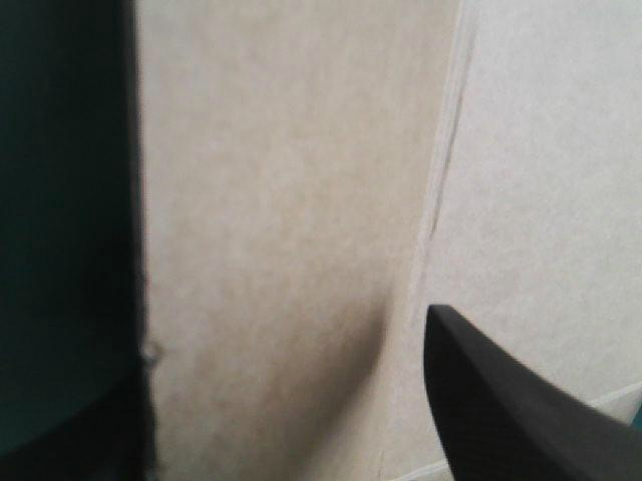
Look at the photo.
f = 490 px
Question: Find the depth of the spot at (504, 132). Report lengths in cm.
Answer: 14.7

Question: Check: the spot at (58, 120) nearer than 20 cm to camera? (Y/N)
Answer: Y

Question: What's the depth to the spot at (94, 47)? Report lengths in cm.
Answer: 9.4

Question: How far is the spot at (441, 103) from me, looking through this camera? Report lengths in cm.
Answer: 13.2

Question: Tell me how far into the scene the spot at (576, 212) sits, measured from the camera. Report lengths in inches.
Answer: 6.9

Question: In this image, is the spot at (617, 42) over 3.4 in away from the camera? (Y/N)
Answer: Y

